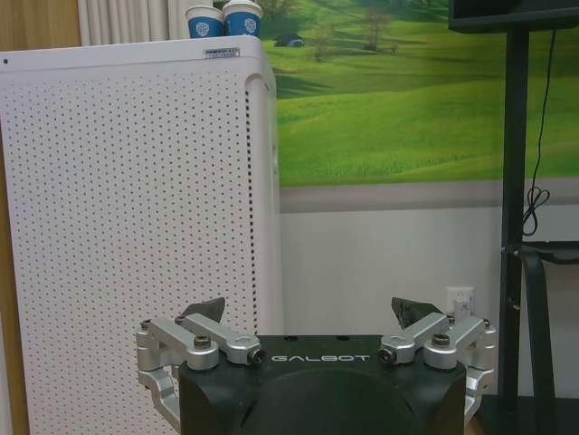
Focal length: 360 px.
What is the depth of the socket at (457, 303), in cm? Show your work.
Real size ≈ 7.9 cm
Edges: (447, 303), (473, 303)
Apparent size = 473 - 447 = 26 px
Distance = focal length × real size / apparent size = 360 × 7.9 / 26 = 109.4 cm
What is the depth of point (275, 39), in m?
1.123
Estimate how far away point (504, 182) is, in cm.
100.6
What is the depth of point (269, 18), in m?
1.116
